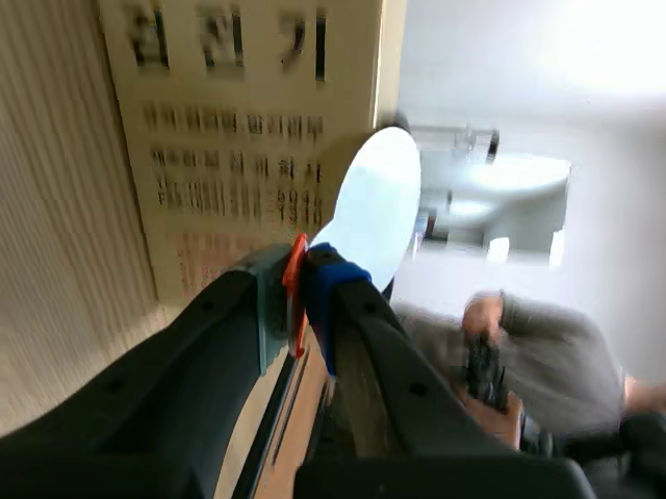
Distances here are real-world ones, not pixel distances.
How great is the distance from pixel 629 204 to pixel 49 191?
2768 millimetres

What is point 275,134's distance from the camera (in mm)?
151

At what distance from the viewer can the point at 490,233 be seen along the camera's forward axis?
2.468 meters

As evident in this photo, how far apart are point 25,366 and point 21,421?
0.021 m

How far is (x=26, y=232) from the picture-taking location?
0.459 ft

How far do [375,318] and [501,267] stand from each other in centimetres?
253.8

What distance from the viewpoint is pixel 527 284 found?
94.34 inches

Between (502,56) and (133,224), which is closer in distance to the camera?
(133,224)

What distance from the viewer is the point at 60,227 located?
0.154 metres

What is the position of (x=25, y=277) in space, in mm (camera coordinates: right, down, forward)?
(-111, 11, 142)

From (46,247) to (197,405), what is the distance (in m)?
0.117

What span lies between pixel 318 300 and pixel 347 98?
2.96 inches

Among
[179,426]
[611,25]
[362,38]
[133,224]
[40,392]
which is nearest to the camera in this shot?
[179,426]

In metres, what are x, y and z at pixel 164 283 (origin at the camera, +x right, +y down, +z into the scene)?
(-0.088, 0.018, 0.205)

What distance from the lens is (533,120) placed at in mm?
2381

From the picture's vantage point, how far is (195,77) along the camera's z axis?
0.484 ft

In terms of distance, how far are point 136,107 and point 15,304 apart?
0.274 ft

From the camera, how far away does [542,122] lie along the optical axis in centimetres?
237.1

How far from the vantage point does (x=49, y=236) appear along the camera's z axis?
5.90 inches

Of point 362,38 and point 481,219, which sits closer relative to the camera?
point 362,38

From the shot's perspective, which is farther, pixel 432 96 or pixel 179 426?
pixel 432 96

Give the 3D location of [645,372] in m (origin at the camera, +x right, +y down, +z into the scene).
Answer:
(1.728, 0.710, 2.262)

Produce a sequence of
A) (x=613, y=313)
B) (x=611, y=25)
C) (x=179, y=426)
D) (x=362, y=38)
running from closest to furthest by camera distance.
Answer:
1. (x=179, y=426)
2. (x=362, y=38)
3. (x=611, y=25)
4. (x=613, y=313)
